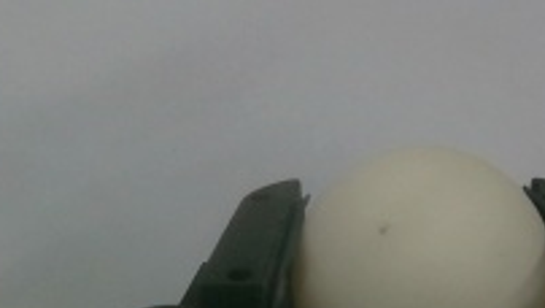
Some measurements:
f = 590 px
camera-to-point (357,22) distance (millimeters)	251
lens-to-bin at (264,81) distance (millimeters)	Can't see any bin.
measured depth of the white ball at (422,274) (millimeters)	67
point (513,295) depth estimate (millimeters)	67
